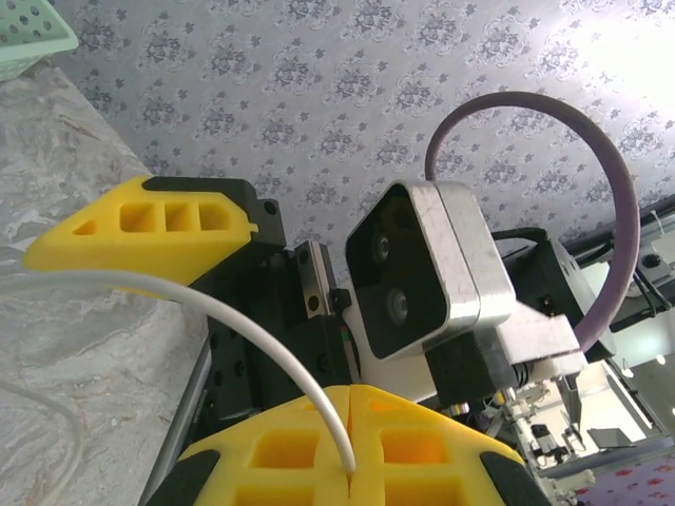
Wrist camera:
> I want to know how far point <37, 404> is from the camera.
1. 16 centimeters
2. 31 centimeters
2.
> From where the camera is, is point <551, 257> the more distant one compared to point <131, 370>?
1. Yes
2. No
2.
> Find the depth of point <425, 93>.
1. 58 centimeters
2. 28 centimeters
1.
